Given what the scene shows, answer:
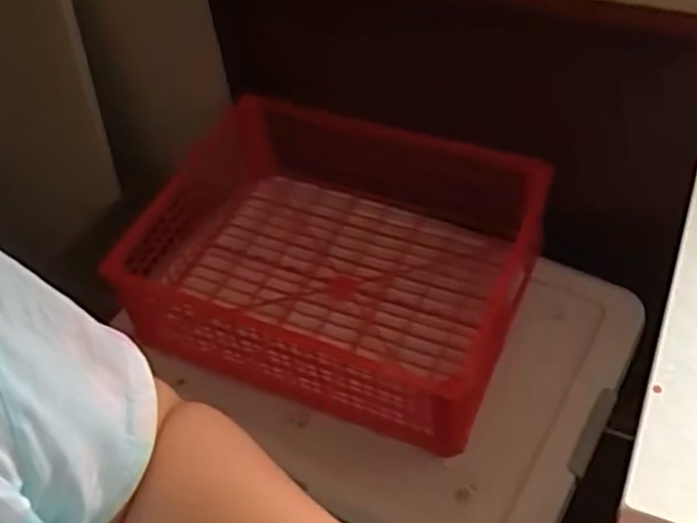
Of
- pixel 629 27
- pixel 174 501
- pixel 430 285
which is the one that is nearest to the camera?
pixel 174 501

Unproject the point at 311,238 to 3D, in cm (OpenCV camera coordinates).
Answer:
(-5.2, -3.3, 108.9)

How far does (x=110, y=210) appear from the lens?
1196 mm

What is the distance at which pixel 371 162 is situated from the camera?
106.2 centimetres

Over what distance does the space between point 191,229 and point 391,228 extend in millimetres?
277

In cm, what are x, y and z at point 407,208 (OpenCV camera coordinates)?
(8.4, -7.5, 109.6)

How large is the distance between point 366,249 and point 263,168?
0.682ft

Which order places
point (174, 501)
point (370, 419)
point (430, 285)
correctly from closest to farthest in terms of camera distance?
point (174, 501) → point (370, 419) → point (430, 285)

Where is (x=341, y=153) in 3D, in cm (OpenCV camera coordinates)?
(-1.0, -15.1, 107.5)

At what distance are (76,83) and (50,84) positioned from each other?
0.134 ft

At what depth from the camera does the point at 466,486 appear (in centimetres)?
85.2

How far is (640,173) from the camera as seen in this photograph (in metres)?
0.90

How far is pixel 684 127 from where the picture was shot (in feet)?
2.74

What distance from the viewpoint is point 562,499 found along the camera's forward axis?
83.4 cm

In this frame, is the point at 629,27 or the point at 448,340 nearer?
the point at 629,27

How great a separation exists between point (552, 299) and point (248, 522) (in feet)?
2.46

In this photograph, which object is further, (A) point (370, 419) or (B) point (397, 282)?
(B) point (397, 282)

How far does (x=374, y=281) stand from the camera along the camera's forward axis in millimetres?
1035

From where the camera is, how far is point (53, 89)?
3.737 feet

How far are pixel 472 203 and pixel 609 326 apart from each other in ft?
0.79

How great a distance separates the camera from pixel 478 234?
105.8 cm

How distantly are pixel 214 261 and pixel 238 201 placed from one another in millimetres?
114

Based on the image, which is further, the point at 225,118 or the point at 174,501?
the point at 225,118
